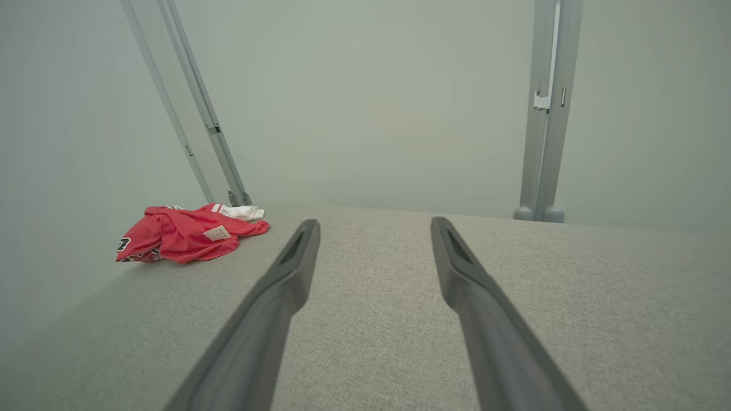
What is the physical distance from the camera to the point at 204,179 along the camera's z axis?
0.988m

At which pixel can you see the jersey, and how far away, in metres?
(178, 236), 0.424 metres

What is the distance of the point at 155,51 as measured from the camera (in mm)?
819

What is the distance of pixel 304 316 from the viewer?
11.63 inches

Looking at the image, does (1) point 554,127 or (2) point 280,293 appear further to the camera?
(1) point 554,127

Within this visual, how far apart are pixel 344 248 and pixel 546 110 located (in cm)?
51.2

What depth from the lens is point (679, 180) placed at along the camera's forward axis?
1.718 feet

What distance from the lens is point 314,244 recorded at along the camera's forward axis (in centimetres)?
10.1

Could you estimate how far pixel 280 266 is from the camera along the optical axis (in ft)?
0.283

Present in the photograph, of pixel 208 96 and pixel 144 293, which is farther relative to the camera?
pixel 208 96

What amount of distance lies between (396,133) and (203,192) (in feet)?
2.344

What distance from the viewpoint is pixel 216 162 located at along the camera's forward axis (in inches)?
41.12

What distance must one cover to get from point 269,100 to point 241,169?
329mm

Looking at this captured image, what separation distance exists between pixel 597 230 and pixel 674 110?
13.54 inches

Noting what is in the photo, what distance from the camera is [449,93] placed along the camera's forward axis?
633mm

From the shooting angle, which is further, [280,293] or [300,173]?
[300,173]

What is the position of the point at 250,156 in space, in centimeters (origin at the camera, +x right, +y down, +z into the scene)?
(-40.9, -17.3, 100.6)

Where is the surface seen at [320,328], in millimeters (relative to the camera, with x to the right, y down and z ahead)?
(-44, 124, 278)
